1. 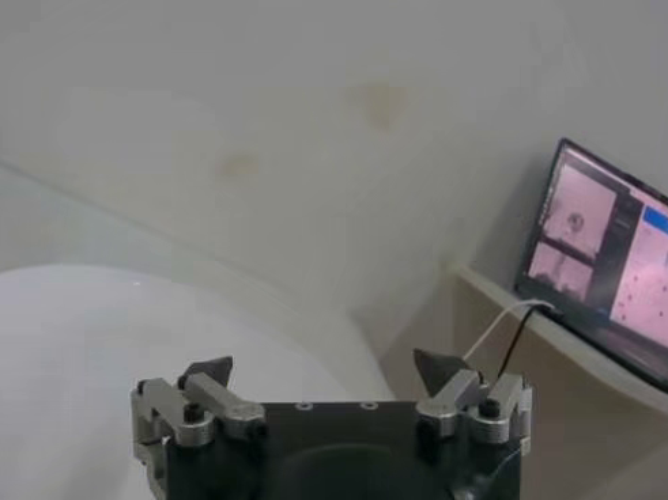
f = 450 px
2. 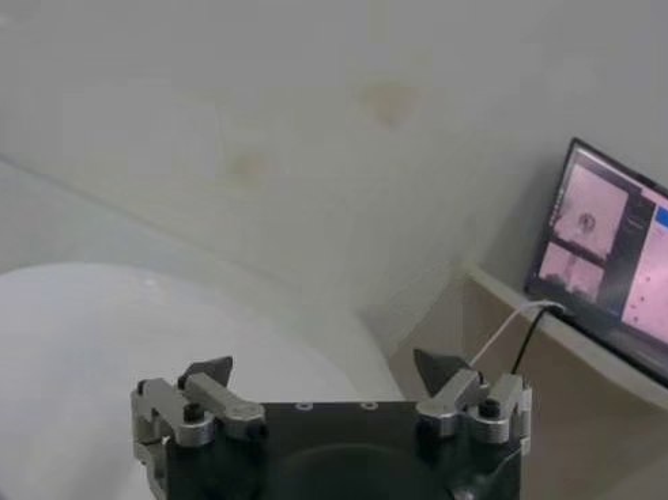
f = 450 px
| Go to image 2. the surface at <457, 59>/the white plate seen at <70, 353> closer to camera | the white plate seen at <70, 353> |
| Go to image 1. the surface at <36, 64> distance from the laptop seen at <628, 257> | 94.4 cm |
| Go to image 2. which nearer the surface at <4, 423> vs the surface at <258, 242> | the surface at <4, 423> |
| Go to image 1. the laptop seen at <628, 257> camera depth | 75.2 cm |
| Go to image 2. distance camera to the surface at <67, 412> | 25.5 cm |
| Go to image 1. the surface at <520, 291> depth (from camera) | 67.4 cm |
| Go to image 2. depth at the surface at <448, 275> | 78.1 cm |
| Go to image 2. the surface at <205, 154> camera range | 66.5 cm |
